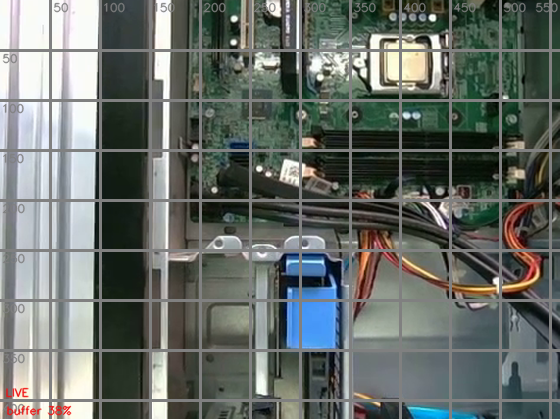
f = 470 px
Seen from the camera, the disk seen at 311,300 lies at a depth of 0.20 metres.
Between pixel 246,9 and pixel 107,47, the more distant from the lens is pixel 246,9.
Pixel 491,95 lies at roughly 0.34 metres from the camera.
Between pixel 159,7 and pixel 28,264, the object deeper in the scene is pixel 28,264.
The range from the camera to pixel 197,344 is 0.35 metres.
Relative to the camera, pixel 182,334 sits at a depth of 0.34 metres.
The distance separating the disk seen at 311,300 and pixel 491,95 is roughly 0.24 metres.
